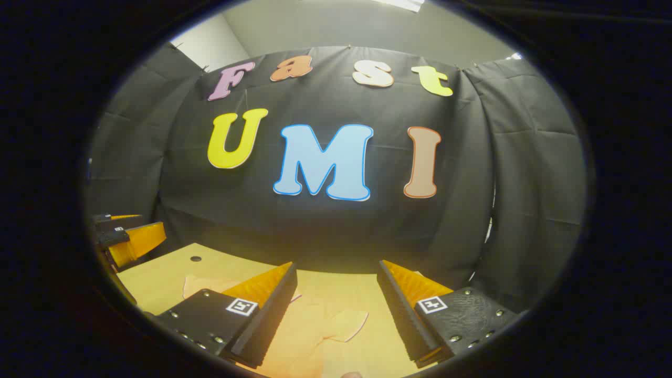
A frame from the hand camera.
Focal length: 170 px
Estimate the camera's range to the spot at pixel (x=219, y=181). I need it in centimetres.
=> About 56.8 centimetres.
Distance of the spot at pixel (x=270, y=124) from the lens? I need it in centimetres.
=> Close to 57.5 centimetres.
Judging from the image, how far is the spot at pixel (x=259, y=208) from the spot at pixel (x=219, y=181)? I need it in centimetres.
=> About 22.7 centimetres, straight-line.
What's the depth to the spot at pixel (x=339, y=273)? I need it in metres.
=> 0.596 metres or so.
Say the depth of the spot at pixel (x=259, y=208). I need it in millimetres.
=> 574 millimetres, roughly.
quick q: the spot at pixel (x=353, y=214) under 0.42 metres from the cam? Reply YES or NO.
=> NO.
